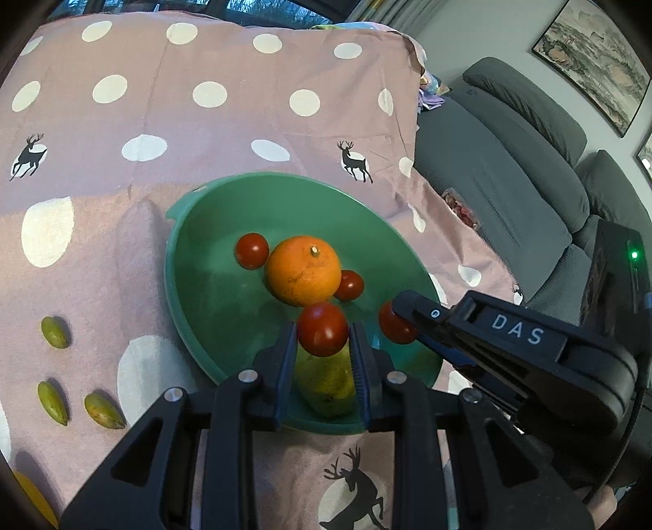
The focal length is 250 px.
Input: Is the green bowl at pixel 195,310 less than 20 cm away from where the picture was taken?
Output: Yes.
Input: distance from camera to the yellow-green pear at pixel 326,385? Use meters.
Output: Somewhere near 0.141 m.
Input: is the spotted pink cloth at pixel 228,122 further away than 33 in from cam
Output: No.
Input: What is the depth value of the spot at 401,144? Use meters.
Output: The spot at 401,144 sits about 0.547 m away.
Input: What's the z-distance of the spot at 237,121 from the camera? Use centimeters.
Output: It's 35.8 cm away.
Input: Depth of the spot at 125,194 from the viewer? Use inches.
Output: It's about 6.3 in away.
